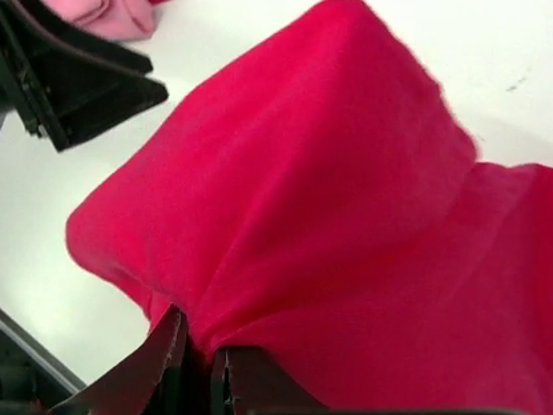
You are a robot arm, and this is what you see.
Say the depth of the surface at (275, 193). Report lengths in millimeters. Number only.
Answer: 126
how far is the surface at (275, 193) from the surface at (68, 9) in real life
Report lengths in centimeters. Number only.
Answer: 65.1
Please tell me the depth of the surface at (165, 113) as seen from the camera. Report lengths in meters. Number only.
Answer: 0.657
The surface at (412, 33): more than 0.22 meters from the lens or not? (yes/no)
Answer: yes
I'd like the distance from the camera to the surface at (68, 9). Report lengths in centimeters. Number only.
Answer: 66.4
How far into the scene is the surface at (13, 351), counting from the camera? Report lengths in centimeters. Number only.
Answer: 69.4
